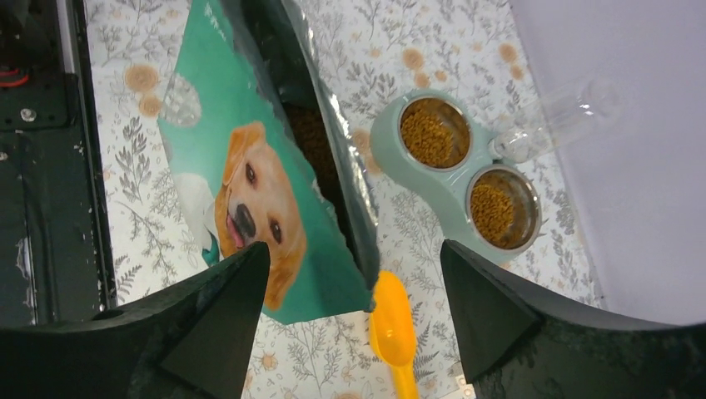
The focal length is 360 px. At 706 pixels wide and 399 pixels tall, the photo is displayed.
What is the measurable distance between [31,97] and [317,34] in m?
0.375

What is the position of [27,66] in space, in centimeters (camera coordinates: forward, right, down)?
(41.4, -38.2, -15.9)

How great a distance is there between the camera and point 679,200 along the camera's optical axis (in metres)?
0.503

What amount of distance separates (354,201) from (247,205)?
94 millimetres

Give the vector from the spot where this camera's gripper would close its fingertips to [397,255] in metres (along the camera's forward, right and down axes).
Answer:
(0.370, 0.060, 0.057)

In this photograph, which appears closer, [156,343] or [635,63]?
[156,343]

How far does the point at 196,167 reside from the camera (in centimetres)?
25.6

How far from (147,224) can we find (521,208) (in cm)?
52.4

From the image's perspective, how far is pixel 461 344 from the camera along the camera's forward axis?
12.3 cm

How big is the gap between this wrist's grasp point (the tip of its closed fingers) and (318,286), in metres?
0.040

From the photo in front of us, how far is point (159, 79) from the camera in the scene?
1.544ft

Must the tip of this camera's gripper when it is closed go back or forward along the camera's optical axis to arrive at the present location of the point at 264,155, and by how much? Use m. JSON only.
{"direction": "forward", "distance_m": 0.039}

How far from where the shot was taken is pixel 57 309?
389mm

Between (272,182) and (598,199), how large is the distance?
0.628 m

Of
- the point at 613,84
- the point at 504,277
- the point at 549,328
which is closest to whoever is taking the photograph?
the point at 549,328

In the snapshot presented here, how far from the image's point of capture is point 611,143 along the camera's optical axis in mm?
577

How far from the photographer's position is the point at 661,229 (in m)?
0.530

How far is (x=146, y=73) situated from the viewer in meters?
0.468

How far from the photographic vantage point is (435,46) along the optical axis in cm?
61.8

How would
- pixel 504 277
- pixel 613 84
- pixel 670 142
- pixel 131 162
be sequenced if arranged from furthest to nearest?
pixel 613 84 > pixel 670 142 > pixel 131 162 > pixel 504 277

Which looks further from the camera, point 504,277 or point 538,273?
point 538,273

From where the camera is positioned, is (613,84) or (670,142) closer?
(670,142)

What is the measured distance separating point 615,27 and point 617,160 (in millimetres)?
202

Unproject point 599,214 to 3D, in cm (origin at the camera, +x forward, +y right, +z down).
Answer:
(61.8, 42.0, 1.8)

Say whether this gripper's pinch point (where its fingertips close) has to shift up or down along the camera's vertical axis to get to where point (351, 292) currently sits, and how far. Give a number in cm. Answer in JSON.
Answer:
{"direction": "down", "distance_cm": 2.1}

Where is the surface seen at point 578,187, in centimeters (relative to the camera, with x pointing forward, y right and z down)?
(64.1, 39.8, -2.9)

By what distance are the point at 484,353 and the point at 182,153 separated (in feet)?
0.800
